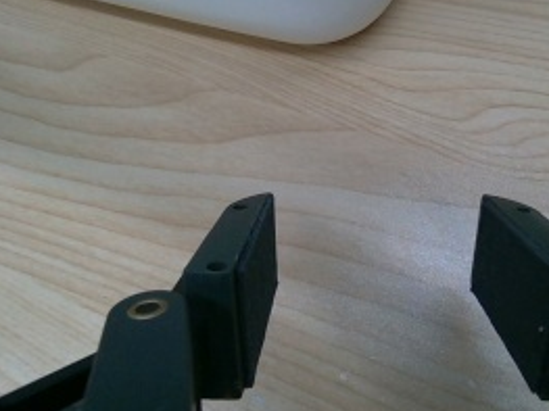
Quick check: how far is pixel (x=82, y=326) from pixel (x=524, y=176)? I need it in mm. 137 mm
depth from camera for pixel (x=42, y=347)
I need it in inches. That's 5.4 in.
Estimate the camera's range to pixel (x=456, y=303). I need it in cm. Depth: 11.6 cm.
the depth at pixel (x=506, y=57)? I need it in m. 0.149 m from the camera.
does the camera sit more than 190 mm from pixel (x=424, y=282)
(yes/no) No
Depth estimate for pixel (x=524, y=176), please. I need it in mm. I'd estimate 128 mm.
